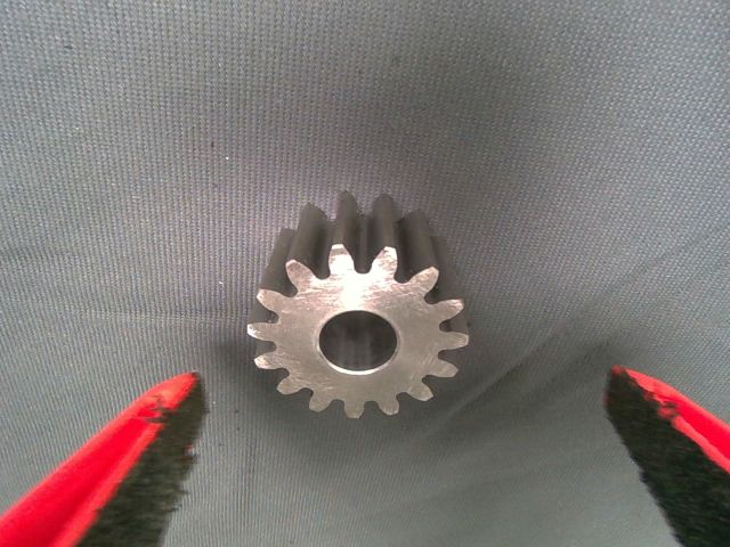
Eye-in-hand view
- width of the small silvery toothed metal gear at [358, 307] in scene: 4cm
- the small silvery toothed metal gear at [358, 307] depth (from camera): 8cm
